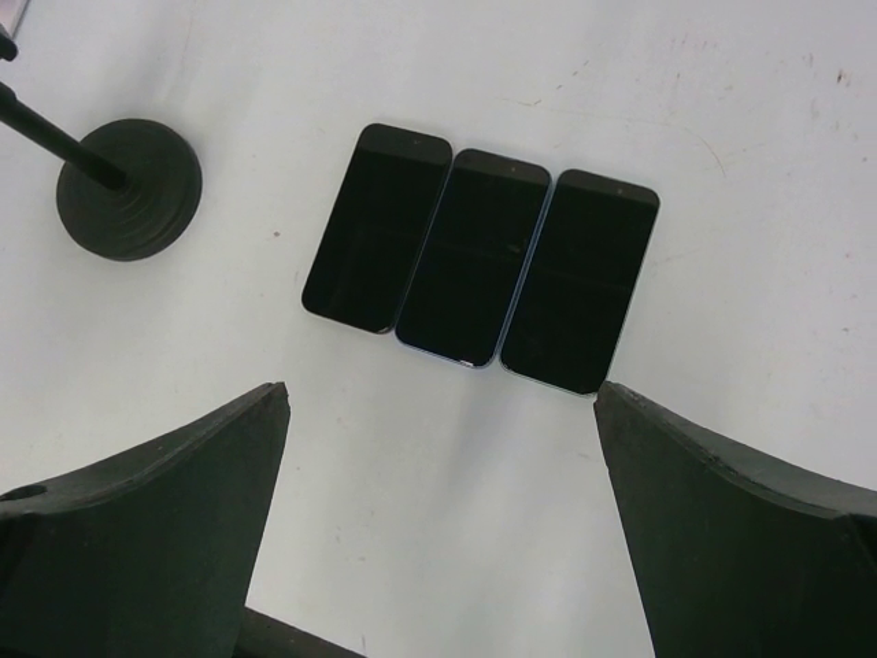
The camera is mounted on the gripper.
Q: What distance along the pointing axis separates the jaws from the phone at column 398, row 172? Reply in plain English.
A: Roughly 0.251m ahead of the tips.
Q: Left or right of the gripper: the phone at column 398, row 172? Reply in plain English.
A: Left, as far as I can tell.
